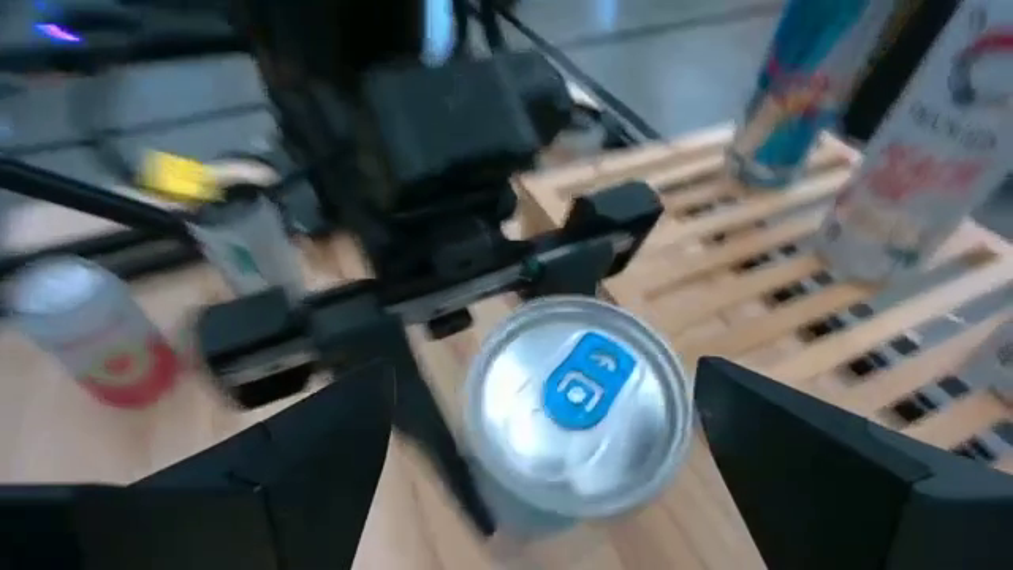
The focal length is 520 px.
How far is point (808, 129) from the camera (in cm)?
32.0
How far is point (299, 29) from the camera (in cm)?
18.1
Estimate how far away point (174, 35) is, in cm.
80.7
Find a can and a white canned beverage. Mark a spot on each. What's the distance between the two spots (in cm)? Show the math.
Can: at (75, 311), depth: about 35.6 cm
White canned beverage: at (578, 387), depth: about 10.9 cm
Offset in the image plane: about 31.5 cm
Depth offset = 35.6 - 10.9 = 24.7 cm
Straight-line distance = sqrt(offset in the image plane^2 + depth offset^2) = sqrt(31.5^2 + 24.7^2) = 40.0 cm
